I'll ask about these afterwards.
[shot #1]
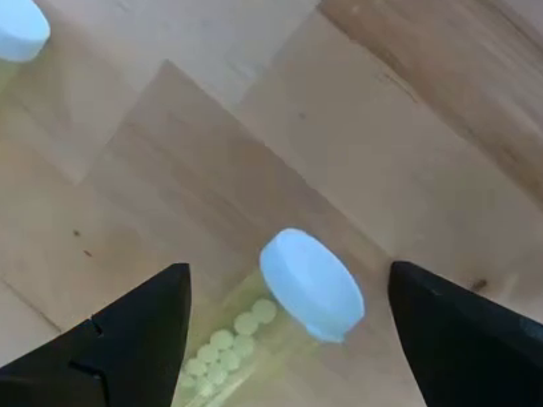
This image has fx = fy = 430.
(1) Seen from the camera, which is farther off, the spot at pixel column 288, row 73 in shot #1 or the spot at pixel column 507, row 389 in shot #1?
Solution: The spot at pixel column 288, row 73 in shot #1
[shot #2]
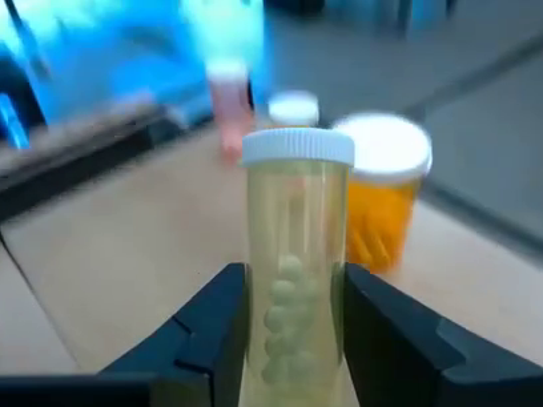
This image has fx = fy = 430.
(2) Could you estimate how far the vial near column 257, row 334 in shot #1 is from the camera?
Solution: 11.6 cm
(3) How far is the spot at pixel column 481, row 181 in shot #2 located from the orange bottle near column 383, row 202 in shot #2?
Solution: 178.7 cm
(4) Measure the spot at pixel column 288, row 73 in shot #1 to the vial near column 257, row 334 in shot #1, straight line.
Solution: 6.8 cm
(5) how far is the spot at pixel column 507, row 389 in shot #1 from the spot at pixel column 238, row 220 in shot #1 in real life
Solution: 6.8 cm
